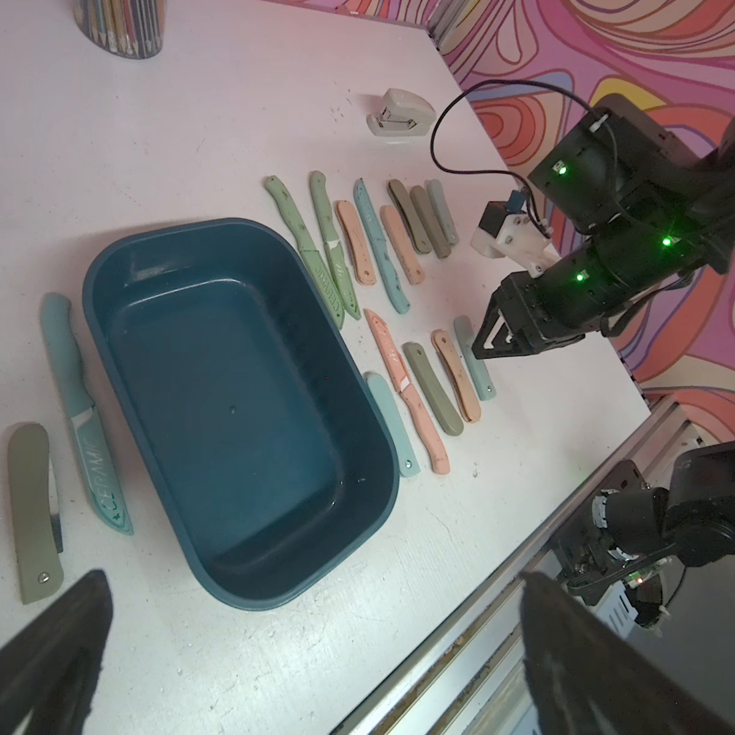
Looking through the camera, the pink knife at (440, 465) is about 39.1 cm away.
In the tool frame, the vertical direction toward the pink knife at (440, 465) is down.
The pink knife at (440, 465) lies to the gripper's right.
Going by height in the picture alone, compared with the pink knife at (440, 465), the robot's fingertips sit lower.
